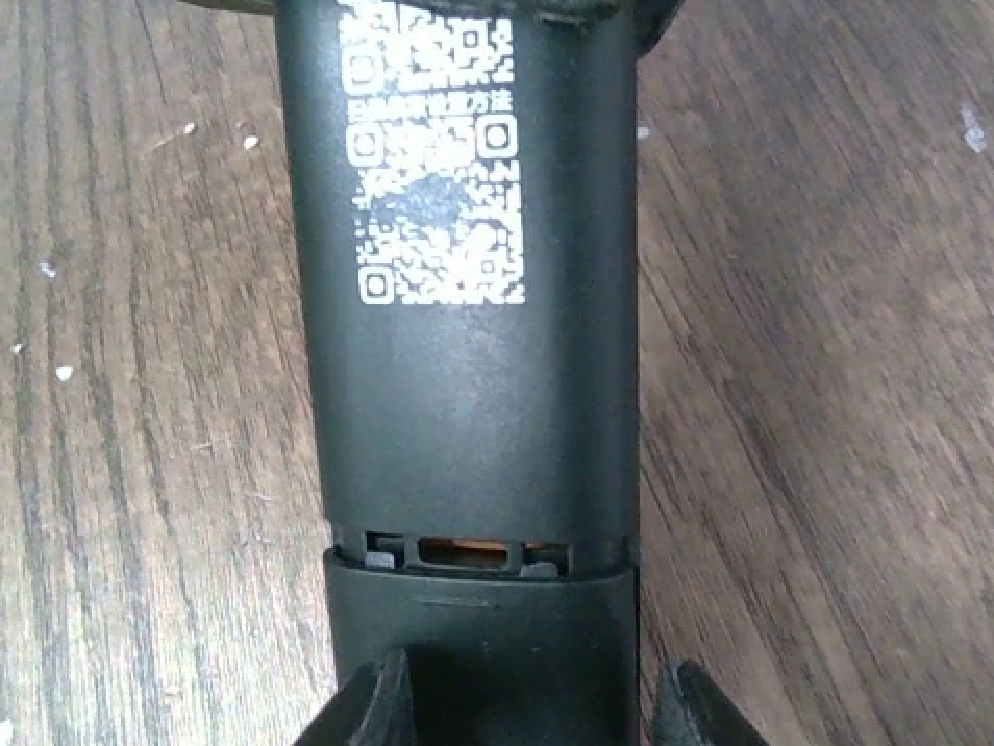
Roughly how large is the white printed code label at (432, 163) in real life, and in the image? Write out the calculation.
Actual size ≈ 2.8 cm
Edges: (424, 10), (441, 302)
Size in the image = √((441 - 424)² + (302 - 10)²) = 292 px
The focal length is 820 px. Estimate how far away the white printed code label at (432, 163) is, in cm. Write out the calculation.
Depth = focal length · actual size / size in the image = 820 · 2.8 / 292 = 7.9 cm
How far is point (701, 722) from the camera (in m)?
0.077
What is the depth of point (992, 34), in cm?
14.9
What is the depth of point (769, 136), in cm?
15.1
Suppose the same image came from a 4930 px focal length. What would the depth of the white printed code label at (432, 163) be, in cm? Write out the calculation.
Depth = focal length · actual size / size in the image = 4930 · 2.8 / 292 = 47.3 cm
